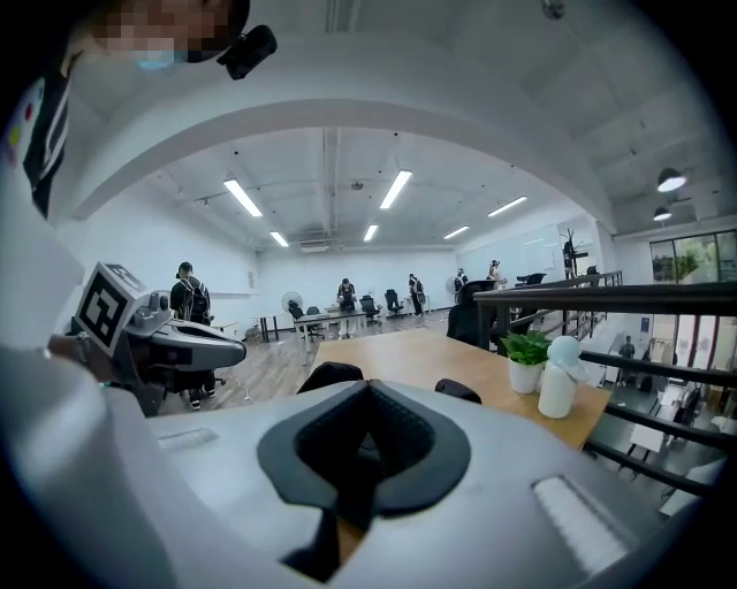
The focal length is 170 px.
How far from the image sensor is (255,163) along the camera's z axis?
226.1 cm

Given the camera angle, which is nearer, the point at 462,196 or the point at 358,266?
the point at 462,196

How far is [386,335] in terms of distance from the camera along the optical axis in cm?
127.0

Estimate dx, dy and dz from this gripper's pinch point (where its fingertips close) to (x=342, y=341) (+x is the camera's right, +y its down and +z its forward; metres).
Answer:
(-0.177, 0.284, 1.111)

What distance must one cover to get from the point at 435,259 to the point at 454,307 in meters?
5.790

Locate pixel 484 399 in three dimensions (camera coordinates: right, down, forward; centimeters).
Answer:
(32.7, 29.8, 39.2)

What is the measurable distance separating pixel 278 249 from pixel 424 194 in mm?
5154

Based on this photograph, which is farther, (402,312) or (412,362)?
(402,312)

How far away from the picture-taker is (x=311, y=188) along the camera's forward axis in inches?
132.49

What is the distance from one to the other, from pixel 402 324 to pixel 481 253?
3.810m

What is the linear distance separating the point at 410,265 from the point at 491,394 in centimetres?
611.3

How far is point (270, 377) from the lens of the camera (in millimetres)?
2384

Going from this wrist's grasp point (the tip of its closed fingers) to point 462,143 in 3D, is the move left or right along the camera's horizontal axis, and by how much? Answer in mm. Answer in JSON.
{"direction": "right", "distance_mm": 757}

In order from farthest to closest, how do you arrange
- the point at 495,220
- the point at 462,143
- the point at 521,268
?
1. the point at 495,220
2. the point at 521,268
3. the point at 462,143

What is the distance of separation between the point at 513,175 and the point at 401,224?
12.596 feet

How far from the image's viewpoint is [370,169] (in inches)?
126.11

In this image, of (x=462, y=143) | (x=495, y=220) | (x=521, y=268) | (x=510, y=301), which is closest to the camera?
(x=510, y=301)

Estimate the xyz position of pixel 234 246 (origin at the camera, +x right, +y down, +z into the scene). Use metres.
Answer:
(-4.073, -1.453, 4.426)

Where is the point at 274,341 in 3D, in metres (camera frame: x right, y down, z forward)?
(-2.783, 1.395, 4.716)

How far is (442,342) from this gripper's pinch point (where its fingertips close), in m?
0.977

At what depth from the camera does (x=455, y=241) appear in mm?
6320

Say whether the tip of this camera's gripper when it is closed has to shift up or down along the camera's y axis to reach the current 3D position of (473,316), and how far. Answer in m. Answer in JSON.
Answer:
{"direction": "down", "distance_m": 0.101}

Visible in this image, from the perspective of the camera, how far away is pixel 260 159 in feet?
7.251

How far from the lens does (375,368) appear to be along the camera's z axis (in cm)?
72.3

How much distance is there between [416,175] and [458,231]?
313.8 centimetres

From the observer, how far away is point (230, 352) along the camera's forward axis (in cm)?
16.4
